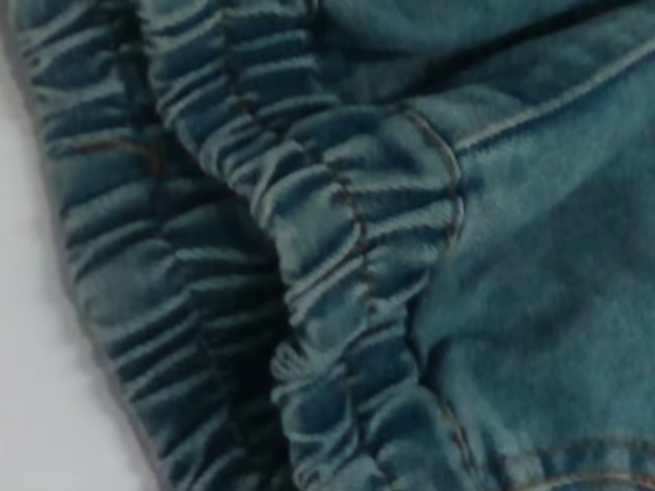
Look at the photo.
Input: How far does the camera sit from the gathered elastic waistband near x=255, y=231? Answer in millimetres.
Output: Estimated at 211 millimetres.
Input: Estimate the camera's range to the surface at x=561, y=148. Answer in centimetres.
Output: Roughly 24.1 centimetres from the viewpoint.
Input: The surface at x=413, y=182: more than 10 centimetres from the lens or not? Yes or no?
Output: Yes.
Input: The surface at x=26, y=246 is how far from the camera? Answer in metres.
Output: It's 0.197 metres away.
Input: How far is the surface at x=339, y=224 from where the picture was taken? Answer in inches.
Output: Looks like 8.0 inches.
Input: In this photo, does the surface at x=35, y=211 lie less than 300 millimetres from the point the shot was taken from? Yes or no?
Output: Yes.
